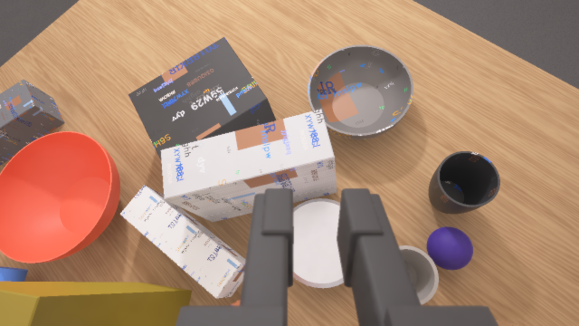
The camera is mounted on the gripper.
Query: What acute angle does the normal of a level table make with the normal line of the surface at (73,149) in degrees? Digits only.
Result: 58
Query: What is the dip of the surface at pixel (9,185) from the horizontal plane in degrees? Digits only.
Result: 74
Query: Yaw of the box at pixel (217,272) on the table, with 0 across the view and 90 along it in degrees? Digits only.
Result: 36
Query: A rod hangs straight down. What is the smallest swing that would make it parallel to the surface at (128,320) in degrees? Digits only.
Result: 0
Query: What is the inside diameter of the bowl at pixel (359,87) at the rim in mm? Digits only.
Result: 108
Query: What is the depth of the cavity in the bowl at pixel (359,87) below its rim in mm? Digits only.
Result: 37
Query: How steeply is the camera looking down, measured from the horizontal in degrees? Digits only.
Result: 69
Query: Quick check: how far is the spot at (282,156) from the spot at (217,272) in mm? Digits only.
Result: 131
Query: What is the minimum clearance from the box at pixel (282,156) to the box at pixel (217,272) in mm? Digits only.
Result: 9
